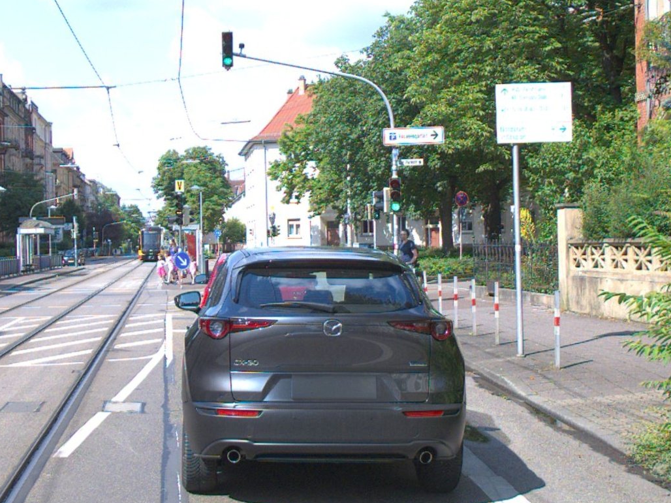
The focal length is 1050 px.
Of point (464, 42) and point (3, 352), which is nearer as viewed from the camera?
point (3, 352)

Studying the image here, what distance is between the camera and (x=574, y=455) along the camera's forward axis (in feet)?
27.4

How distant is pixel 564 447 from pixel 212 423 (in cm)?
365

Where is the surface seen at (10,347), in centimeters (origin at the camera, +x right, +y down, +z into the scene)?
(-514, 144, 1639)

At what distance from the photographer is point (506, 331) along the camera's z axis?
17.8 m

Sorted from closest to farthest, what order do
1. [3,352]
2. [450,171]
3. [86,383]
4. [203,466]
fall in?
[203,466]
[86,383]
[3,352]
[450,171]

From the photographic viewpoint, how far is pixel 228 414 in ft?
19.9

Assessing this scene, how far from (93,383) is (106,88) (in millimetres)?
18160

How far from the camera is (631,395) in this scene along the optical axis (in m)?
11.2

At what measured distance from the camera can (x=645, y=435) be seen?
27.2ft

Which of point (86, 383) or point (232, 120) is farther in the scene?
point (232, 120)

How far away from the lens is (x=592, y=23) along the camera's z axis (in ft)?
117

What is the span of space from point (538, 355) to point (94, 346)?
21.9ft

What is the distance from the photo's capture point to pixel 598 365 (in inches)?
510

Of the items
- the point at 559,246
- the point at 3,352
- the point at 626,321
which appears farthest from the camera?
the point at 559,246

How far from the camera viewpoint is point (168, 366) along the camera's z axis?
13.6 m

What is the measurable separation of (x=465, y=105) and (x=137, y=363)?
21.2 meters

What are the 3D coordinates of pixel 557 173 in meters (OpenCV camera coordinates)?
(4.73, -1.58, 22.90)

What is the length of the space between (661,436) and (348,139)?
37595 millimetres

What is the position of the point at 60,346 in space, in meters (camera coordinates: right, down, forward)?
(-4.29, 1.42, 16.21)

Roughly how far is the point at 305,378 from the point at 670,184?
1351 centimetres

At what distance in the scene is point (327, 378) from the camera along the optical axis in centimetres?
622

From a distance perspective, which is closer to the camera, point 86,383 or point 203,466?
point 203,466
